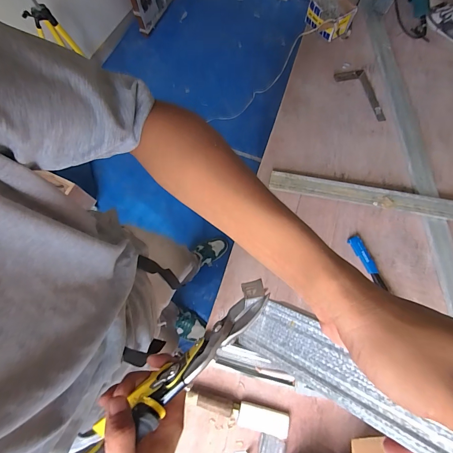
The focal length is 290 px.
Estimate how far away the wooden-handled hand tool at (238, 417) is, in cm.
62.0
